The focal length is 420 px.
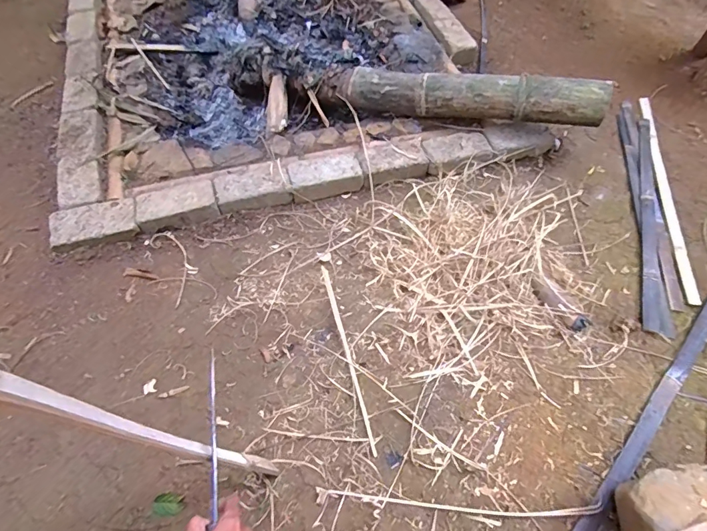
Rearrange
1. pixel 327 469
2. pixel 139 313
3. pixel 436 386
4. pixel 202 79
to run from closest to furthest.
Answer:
pixel 327 469 < pixel 436 386 < pixel 139 313 < pixel 202 79

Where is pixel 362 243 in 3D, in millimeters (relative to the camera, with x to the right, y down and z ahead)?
(25, -60, 1167)

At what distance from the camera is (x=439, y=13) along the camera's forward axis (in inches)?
66.21

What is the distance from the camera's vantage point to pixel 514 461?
0.854 m

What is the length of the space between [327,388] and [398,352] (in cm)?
18.4

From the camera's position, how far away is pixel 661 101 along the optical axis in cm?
154.5

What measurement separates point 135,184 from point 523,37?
1.612 meters

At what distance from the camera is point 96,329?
3.311 ft

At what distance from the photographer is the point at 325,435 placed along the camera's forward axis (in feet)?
2.894

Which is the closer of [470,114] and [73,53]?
[470,114]

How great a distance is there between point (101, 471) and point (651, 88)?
2075 millimetres

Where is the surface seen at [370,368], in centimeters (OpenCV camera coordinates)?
(3.9, 23.6, 96.8)

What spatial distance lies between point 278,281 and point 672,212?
45.43 inches

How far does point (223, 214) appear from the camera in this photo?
1171mm

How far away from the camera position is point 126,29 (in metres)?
1.665

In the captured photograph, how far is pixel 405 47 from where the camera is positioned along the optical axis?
5.307 feet

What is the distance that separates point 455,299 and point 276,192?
1.894 ft

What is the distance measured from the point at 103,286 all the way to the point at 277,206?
0.494 meters

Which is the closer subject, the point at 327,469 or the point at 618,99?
the point at 327,469

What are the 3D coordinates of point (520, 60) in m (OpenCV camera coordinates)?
(0.666, -0.815, 1.673)

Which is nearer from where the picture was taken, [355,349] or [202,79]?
[355,349]

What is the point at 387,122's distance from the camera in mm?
1385

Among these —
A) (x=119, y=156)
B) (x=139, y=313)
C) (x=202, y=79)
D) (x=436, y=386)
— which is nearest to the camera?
(x=436, y=386)
